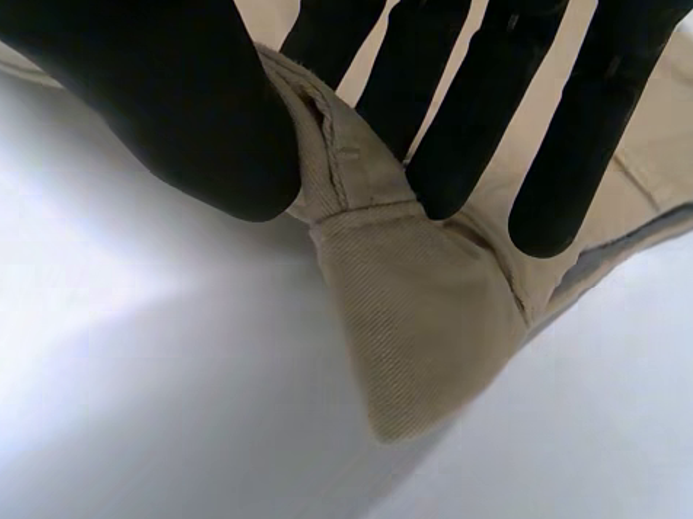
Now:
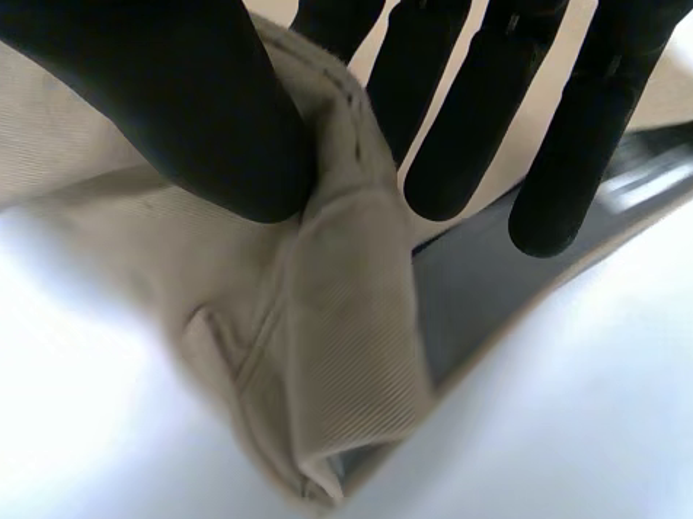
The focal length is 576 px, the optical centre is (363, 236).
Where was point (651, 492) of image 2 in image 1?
out of view
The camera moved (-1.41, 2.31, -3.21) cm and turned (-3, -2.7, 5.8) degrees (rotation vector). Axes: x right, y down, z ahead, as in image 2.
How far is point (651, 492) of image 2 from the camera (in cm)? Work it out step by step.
Match in image 1: out of view, so can't triangulate
Depth: about 19.0 cm
